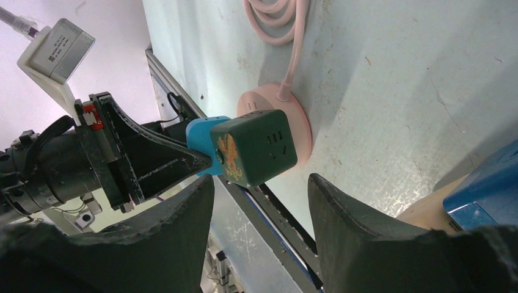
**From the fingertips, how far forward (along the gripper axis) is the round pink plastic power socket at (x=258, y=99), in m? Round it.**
roughly 0.13 m

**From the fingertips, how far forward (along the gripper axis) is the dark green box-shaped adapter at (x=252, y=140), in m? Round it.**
roughly 0.06 m

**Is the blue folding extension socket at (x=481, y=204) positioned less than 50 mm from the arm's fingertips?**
no

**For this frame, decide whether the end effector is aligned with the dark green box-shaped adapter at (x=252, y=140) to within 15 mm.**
no

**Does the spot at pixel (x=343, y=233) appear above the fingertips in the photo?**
no

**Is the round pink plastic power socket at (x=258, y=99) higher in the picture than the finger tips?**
yes

